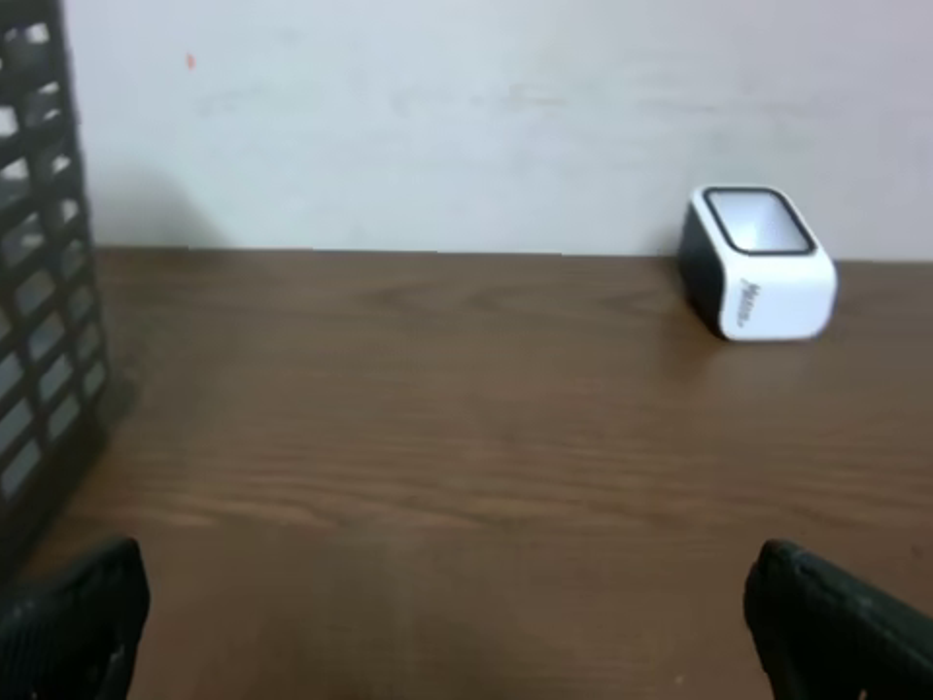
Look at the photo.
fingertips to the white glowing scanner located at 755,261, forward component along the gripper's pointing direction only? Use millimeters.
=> That'd be 366 millimeters.
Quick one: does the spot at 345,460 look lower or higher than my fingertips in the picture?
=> In the picture, the spot at 345,460 appears higher than the fingertips.
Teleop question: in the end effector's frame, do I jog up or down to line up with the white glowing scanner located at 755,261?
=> It's down in the gripper's frame.
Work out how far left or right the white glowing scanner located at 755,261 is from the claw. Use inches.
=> I'd say 8.9 inches to the right.
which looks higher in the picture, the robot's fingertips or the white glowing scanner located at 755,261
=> The white glowing scanner located at 755,261 is higher in the picture.
